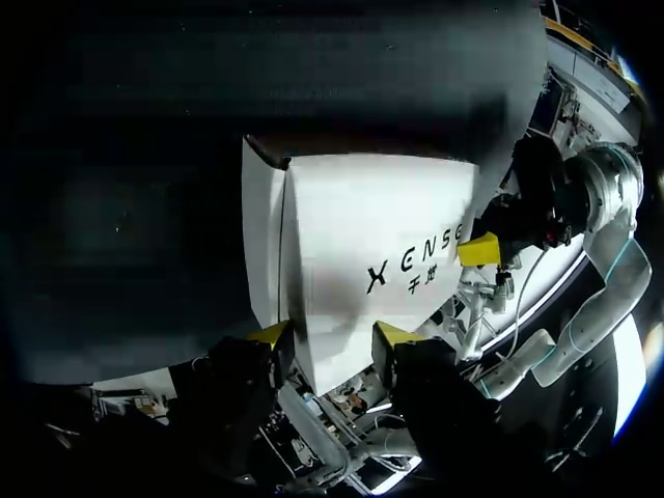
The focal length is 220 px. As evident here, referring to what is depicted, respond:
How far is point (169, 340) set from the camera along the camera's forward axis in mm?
139

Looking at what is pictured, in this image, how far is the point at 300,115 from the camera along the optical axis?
3.71 inches

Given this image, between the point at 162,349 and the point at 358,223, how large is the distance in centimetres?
20.6

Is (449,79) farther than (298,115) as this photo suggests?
Yes

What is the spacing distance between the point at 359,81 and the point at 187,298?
0.576 feet

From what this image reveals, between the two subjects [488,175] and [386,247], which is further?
[488,175]

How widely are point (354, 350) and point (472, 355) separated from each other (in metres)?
1.499

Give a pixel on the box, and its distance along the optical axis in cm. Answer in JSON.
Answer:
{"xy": [363, 229], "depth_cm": 9.4}

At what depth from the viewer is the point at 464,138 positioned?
0.199 m

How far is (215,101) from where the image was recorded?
0.066 metres

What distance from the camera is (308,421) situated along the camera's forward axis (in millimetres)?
669

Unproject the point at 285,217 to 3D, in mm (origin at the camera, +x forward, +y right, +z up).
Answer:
(79, -18, 10)

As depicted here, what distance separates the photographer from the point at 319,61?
77 mm

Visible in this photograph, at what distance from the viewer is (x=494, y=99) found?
0.179m

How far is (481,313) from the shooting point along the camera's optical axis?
1.157 m

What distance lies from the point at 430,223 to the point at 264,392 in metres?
0.128

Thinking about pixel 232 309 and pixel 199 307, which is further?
pixel 232 309

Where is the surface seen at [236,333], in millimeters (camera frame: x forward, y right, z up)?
(193, -99, -91)
